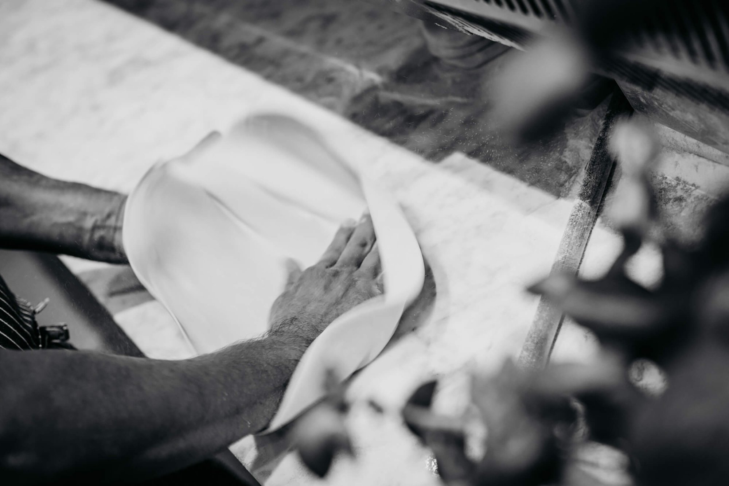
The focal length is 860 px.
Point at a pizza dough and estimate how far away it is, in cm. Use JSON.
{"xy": [252, 238], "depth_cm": 103.5}
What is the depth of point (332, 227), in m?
1.022
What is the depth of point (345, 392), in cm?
89.2
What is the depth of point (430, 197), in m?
1.025
